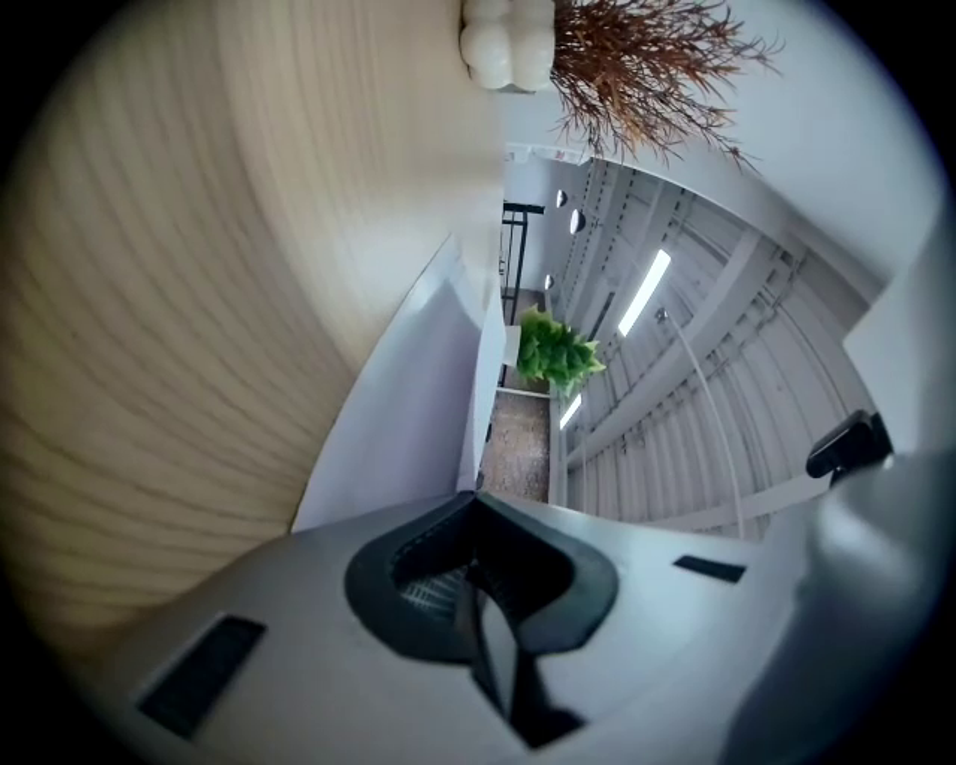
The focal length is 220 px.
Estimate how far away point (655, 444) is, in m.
2.412
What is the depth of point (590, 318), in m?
4.399
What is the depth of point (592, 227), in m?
4.186
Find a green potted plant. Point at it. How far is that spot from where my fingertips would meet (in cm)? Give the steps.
Where the fingertips would meet: pixel (493, 485), depth ≈ 11.0 cm
Green potted plant: pixel (553, 351), depth ≈ 51.5 cm
Ahead = object depth - fingertip depth = 51.5 - 11.0 = 40.5 cm
Right of the fingertips ≈ 17.0 cm
Down from the fingertips ≈ -12.4 cm
Straight-line distance = sqrt(ahead^2 + right^2 + down^2) = sqrt(40.5^2 + 17.0^2 + (-12.4)^2) = 45.6 cm
